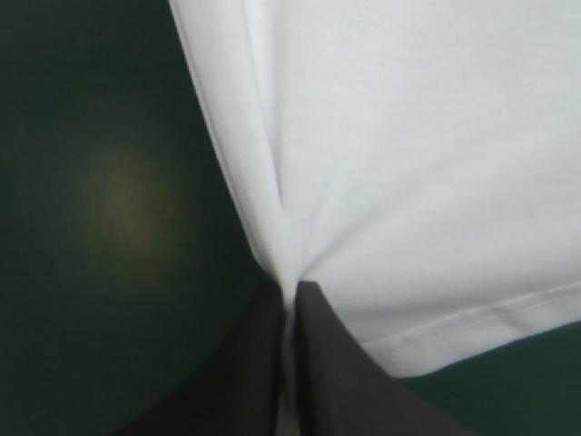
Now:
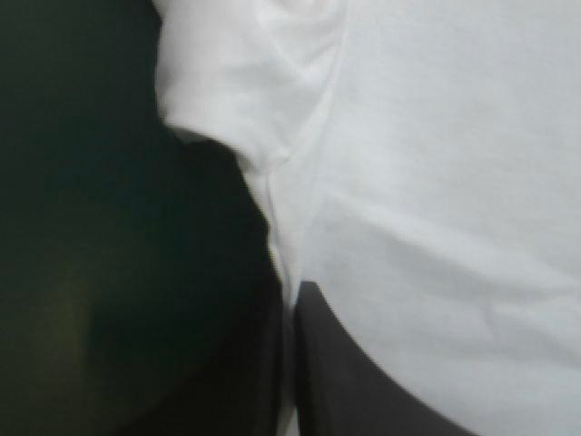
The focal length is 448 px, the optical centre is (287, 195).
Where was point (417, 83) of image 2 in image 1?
out of view
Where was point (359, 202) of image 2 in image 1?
out of view
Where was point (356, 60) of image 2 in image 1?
out of view
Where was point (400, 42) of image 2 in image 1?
out of view
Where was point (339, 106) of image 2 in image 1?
out of view
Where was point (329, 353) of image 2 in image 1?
on the gripper
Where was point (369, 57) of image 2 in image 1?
out of view
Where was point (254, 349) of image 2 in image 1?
on the gripper
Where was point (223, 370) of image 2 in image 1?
on the gripper
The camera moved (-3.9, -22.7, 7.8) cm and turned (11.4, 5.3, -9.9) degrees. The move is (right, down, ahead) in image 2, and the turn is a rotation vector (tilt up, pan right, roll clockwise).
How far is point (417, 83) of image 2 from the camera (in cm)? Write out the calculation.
Match in image 1: out of view, so can't triangulate
Depth ≈ 13.9 cm
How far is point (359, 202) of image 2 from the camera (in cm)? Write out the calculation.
Match in image 1: out of view, so can't triangulate
Depth ≈ 13.2 cm
